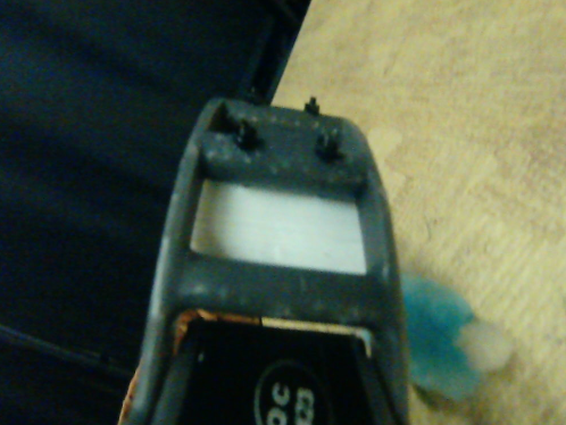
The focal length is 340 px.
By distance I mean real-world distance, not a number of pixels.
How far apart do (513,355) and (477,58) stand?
0.138 m

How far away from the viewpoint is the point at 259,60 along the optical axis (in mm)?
757

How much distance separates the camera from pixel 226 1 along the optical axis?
2.304 feet

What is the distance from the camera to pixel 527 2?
0.157 metres

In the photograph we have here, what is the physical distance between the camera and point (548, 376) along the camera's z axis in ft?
0.333

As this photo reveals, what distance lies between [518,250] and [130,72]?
28.41 inches

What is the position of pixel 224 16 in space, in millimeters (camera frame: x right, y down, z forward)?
(-131, -422, 707)

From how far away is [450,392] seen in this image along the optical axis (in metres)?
0.125

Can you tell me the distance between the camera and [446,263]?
146 millimetres

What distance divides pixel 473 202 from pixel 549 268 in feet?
0.132

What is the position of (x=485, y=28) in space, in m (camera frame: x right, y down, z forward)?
(0.102, -0.093, 0.177)

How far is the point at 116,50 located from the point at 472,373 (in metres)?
0.747

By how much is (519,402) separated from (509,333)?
1.9 cm

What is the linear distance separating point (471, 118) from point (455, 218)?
50 millimetres

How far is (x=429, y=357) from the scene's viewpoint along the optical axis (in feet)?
0.453

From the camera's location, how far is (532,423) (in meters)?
0.101

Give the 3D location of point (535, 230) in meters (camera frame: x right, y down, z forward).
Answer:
(0.082, 0.006, 0.120)

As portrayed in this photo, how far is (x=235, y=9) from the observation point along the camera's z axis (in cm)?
71.3
